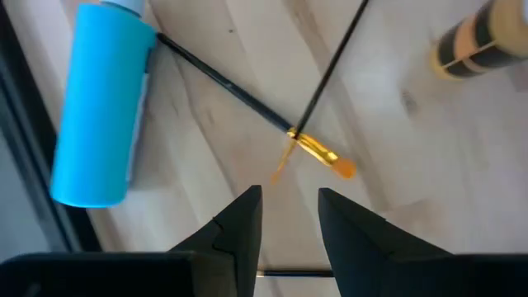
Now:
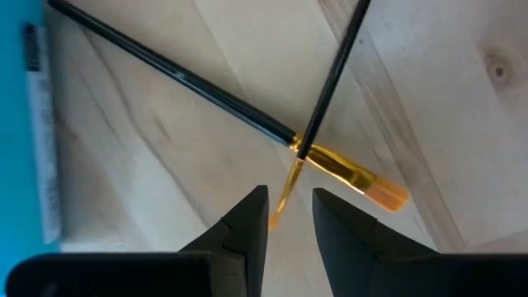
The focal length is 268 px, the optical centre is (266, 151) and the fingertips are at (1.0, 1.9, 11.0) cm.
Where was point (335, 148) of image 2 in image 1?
[315, 138]
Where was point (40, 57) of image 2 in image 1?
[149, 66]
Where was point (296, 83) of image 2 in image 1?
[295, 97]
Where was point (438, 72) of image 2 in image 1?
[377, 100]
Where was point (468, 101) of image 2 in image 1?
[392, 117]
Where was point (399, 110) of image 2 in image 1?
[354, 120]
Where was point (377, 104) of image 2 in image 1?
[342, 115]
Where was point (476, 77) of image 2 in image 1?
[396, 104]
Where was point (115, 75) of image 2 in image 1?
[187, 81]
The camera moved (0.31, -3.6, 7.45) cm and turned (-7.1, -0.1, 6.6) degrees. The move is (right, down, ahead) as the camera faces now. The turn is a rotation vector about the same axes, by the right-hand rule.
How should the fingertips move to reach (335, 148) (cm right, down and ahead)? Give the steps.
Same point in image 1: (315, 138)
Lens distortion: small
Without the rotation = (315, 138) rotated by (7.1, 0.1, -6.6) degrees = (312, 99)
Parallax in y = 99 - 148 = -49 px
Pixels from centre = 99 - 151 = -52 px
Depth = (focal length · move down - pixels from centre · move ahead) / parallax = (268 · (-3.6) - (-52) · 7.45) / (-49) = (-964.8 - (-387.4)) / (-49) = -577.4 / (-49) = 11.8 cm
Right of the camera = (x - centre x) · depth / focal length = (335 - 266) · 11.8 / 268 = 3.0 cm
Down from the camera = (y - centre y) · depth / focal length = (148 - 151) · 11.8 / 268 = -0.1 cm
Offset = (right, down, depth) - fingertips = (3.0, -0.1, 11.8) - (1.0, 1.9, 11.0) = (2.0, -2.0, 0.8) cm
Would the fingertips close on that exact spot? maybe
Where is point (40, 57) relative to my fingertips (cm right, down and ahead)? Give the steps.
Same point in image 1: (149, 66)
Lens distortion: small
Without the rotation = (149, 66) rotated by (7.1, 0.1, -6.6) degrees = (133, 43)
Parallax in x = 133 - 40 = 93 px
Pixels from centre = 133 - 266 = -133 px
Depth = (focal length · move right - pixels from centre · move ahead) / parallax = (268 · 0.31 - (-133) · 7.45) / 93 = (83.08 - (-990.85)) / 93 = 1073.93 / 93 = 11.5 cm
Right of the camera = (x - centre x) · depth / focal length = (40 - 266) · 11.5 / 268 = -9.7 cm
Down from the camera = (y - centre y) · depth / focal length = (57 - 151) · 11.5 / 268 = -4.0 cm
Offset = (right, down, depth) - fingertips = (-9.7, -4.0, 11.5) - (1.0, 1.9, 11.0) = (-10.7, -5.9, 0.5) cm
Would the fingertips close on that exact spot? no
